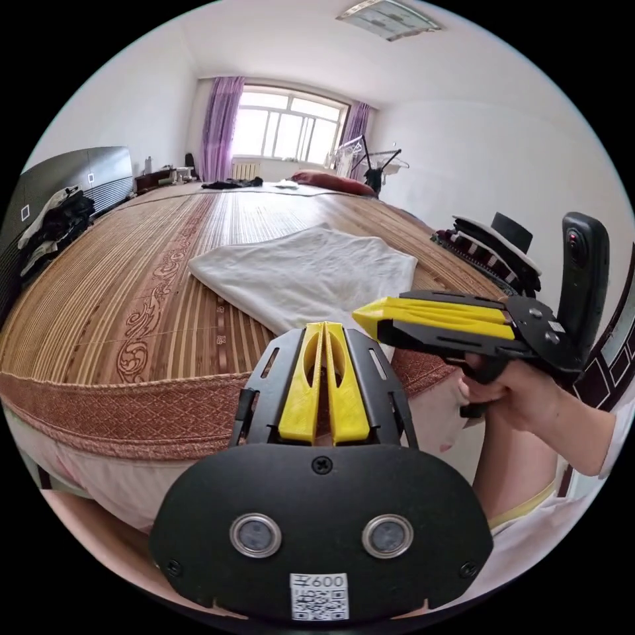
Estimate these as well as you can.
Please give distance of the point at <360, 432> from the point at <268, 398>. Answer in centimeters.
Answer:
4.1 centimetres
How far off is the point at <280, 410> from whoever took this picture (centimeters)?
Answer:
7.1 centimetres
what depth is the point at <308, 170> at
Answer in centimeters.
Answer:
159.7 centimetres
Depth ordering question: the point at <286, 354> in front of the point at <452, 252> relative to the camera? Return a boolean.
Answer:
true
